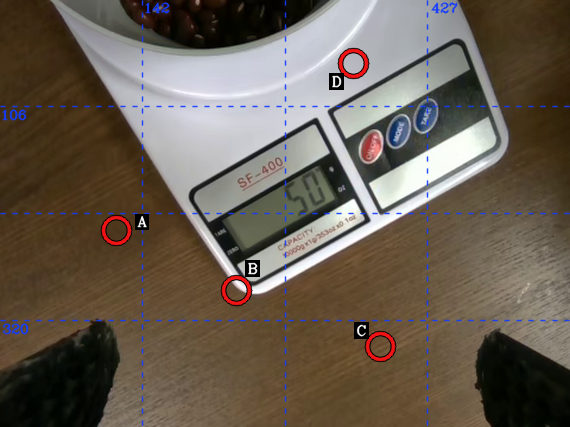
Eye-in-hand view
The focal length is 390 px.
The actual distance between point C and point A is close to 16 centimetres.
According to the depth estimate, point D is 17 centimetres from the camera.
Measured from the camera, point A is 20 centimetres away.
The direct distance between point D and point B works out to 13 centimetres.
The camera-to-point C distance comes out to 21 centimetres.
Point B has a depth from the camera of 21 centimetres.
